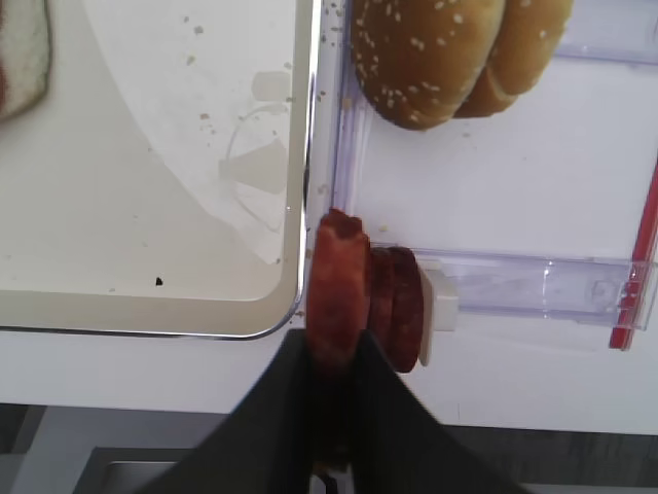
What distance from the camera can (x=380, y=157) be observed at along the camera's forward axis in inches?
9.97

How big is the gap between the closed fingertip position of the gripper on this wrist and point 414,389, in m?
0.187

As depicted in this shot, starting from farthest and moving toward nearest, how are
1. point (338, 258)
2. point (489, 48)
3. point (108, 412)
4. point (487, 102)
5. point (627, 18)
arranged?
point (108, 412) > point (627, 18) > point (487, 102) > point (489, 48) > point (338, 258)

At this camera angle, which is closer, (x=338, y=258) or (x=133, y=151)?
(x=338, y=258)

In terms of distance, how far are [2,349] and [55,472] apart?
272mm

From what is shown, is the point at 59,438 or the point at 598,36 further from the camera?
the point at 59,438

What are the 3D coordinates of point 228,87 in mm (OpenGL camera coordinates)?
(-49, 68, -240)

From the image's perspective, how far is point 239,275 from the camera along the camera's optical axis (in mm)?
265

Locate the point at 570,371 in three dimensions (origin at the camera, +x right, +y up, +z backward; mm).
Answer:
(137, -80, -292)

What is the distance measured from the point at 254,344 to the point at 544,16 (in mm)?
208

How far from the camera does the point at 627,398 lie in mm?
299

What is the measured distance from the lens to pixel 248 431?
7.6cm

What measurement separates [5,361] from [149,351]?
0.254ft

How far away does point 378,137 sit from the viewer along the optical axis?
25.0cm

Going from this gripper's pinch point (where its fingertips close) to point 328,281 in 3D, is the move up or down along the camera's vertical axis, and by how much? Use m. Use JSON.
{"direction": "up", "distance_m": 0.023}

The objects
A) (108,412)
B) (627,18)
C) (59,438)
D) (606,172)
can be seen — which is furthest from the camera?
(59,438)

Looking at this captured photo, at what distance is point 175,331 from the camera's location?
0.249m

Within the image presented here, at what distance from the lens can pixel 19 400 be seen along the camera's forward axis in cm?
28.1

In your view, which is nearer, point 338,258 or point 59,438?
point 338,258

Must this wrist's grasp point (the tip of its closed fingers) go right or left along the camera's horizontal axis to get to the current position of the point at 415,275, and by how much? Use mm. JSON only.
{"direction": "right", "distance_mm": 37}

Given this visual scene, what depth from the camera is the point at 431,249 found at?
0.876ft

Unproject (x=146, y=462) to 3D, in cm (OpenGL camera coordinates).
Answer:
(-17.2, -21.5, -47.1)

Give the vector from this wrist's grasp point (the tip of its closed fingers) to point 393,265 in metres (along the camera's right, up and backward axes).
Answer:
(0.027, 0.018, -0.100)

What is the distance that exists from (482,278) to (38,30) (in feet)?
0.800

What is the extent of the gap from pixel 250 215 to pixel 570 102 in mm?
169

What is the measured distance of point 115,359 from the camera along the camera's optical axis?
0.908 ft

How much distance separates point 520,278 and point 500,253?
19 mm
